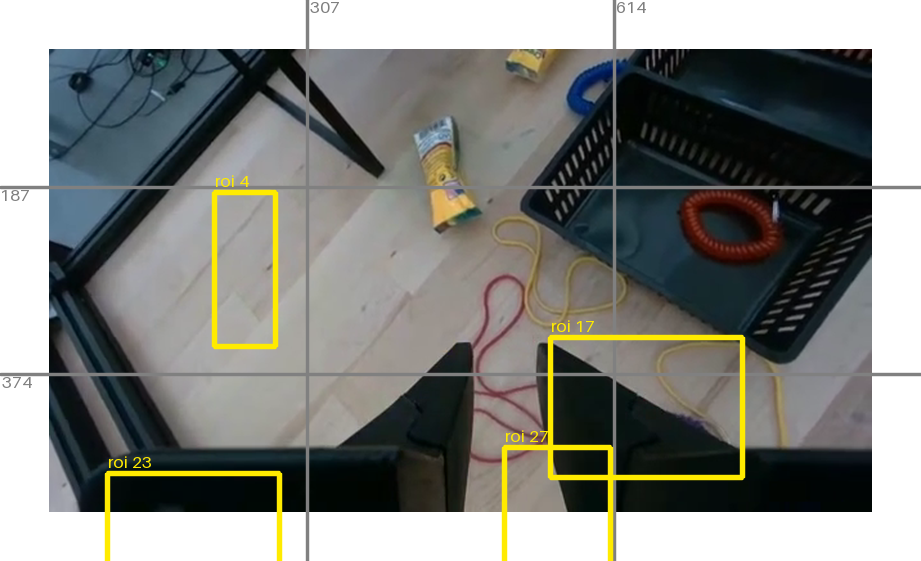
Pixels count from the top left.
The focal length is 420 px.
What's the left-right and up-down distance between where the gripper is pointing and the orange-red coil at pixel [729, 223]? 6.0 in right, 0.2 in up.
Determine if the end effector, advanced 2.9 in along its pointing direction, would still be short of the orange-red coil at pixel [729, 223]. Yes.
